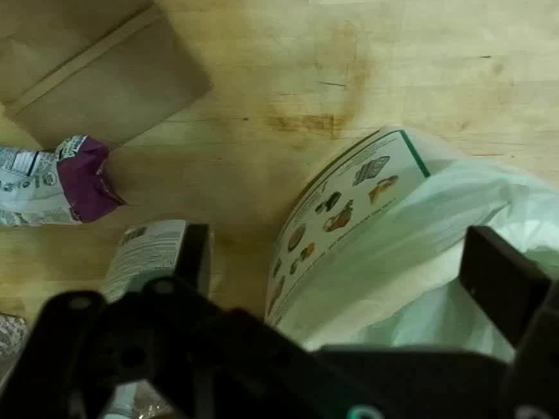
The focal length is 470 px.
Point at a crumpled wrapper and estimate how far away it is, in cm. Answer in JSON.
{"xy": [31, 184], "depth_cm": 39.5}
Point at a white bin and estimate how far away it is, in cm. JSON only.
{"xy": [331, 220], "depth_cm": 36.3}
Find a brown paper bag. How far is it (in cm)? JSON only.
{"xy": [49, 41], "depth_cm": 38.3}
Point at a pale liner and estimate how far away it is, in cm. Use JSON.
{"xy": [556, 214], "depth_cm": 24.2}
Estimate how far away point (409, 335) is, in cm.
41.3
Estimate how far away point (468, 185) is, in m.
0.280
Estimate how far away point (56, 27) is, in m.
0.377
